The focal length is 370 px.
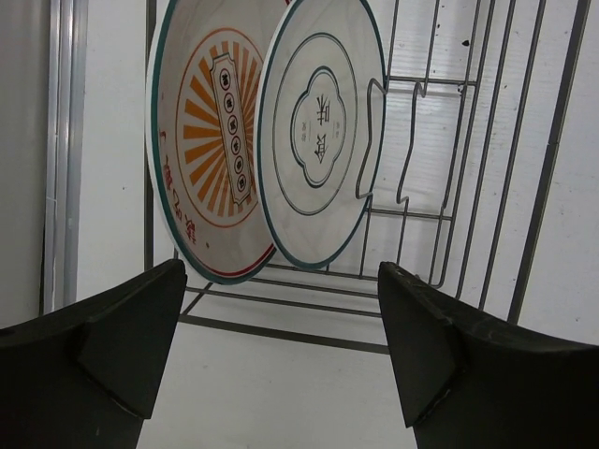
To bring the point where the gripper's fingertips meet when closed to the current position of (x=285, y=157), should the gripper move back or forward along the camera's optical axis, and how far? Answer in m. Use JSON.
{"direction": "forward", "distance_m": 0.064}

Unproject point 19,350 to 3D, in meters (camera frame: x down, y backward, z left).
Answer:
(0.021, -0.062, 0.046)

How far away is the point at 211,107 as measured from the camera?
0.687ft

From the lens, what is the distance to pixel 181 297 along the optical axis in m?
0.148

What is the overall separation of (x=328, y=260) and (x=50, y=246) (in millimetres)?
346

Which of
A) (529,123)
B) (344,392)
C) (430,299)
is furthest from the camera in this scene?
(344,392)

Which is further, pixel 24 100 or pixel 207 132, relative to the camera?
pixel 24 100

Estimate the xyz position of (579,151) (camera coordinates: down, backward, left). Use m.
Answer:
(-0.065, -0.306, -0.242)

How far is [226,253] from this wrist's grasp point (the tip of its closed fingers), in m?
0.094

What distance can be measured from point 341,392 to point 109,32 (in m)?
0.419

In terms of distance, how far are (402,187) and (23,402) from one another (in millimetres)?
312

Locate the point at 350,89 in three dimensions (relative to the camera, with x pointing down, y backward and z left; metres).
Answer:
(-0.101, -0.266, -0.042)

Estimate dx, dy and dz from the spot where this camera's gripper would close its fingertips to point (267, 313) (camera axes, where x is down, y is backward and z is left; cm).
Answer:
(7.0, -22.2, 2.0)

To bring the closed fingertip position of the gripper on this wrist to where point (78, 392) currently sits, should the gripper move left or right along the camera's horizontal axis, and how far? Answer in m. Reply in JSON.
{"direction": "left", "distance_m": 0.041}

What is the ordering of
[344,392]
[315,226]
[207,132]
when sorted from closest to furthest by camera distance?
[207,132] < [315,226] < [344,392]

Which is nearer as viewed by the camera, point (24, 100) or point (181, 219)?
point (181, 219)

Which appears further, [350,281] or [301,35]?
[350,281]

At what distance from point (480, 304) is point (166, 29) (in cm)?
33.5

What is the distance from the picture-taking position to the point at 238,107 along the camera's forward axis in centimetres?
23.5

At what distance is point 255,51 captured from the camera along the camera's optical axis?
0.245 m

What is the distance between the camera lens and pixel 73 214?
1.294 ft

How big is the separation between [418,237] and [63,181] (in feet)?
1.228

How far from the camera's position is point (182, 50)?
0.568 ft

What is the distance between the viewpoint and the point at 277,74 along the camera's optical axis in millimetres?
182

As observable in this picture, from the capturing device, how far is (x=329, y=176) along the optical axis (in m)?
0.264

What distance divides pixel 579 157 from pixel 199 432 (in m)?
0.463

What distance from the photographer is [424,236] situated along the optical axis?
336 millimetres
